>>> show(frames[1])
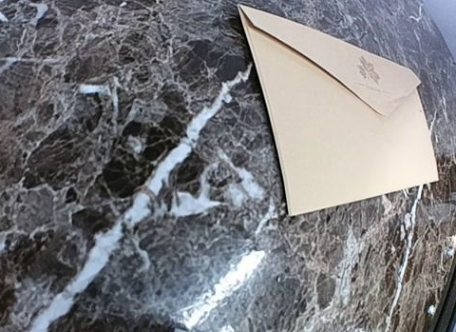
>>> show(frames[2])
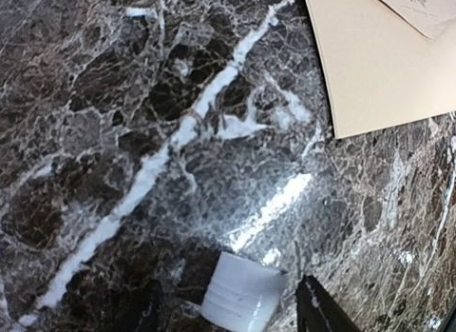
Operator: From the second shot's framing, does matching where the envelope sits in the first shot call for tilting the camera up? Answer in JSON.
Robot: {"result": "yes"}
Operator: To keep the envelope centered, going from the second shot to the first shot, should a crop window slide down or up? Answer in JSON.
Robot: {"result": "down"}
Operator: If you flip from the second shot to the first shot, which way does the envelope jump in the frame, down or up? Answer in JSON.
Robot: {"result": "down"}
